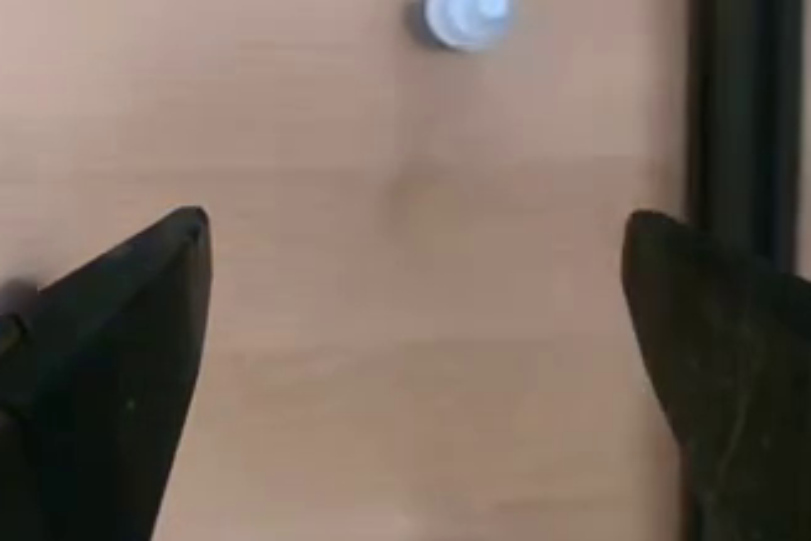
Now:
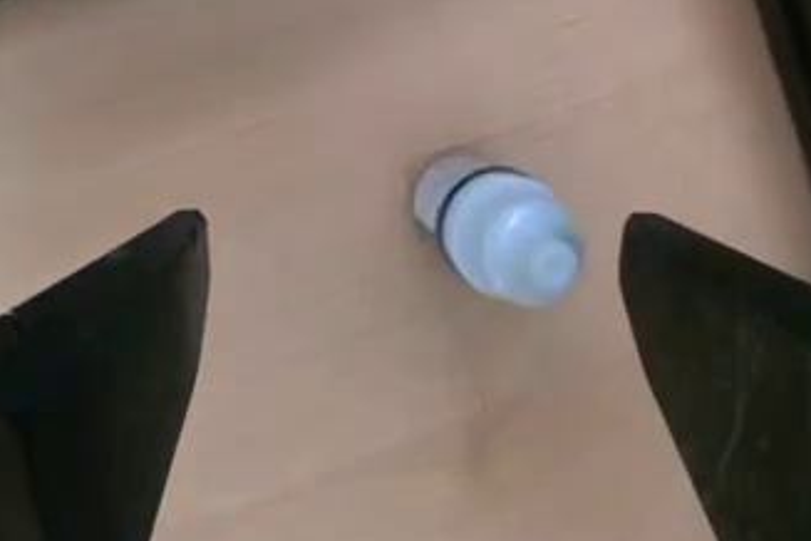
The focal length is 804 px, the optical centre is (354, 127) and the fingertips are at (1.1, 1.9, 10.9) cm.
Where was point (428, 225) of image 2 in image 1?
out of view
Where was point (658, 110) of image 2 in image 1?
[600, 3]
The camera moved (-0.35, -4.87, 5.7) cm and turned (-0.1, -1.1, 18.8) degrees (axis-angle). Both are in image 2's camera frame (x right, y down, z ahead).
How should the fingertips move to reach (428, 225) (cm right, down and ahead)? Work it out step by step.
Same point in image 1: out of view, so can't triangulate
Estimated depth ≈ 13.2 cm
Right of the camera = (x − centre x) × depth / focal length = (428 − 354) × 13.2 / 804 = 1.2 cm
Down from the camera = (y − centre y) × depth / focal length = (225 − 127) × 13.2 / 804 = 1.6 cm
From the fingertips = (right, down, depth) − fingertips = (1.2, 1.6, 13.2) − (1.1, 1.9, 10.9) = (0.1, -0.3, 2.3) cm
Between the fingers? no
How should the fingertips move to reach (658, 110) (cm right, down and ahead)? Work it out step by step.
Same point in image 1: (600, 3)
Lens distortion: small
With the camera's turn undone = (600, 3) rotated by (0.1, 1.1, -18.8) degrees = (563, -75)
Disparity in y = -75 − 110 = -185 px
Pixels from centre = -75 − 127 = -202 px
Depth = (focal length × move down − pixels from centre × move ahead) / disparity = (804 × (-4.87) − (-202) × 5.7) / (-185) = (-3915.48 − (-1151.4)) / (-185) = -2764.08 / (-185) = 14.9 cm
Right of the camera = (x − centre x) × depth / focal length = (658 − 354) × 14.9 / 804 = 5.6 cm
Down from the camera = (y − centre y) × depth / focal length = (110 − 127) × 14.9 / 804 = -0.3 cm
From the fingertips = (right, down, depth) − fingertips = (5.6, -0.3, 14.9) − (1.1, 1.9, 10.9) = (4.5, -2.2, 4.0) cm
Between the fingers? no
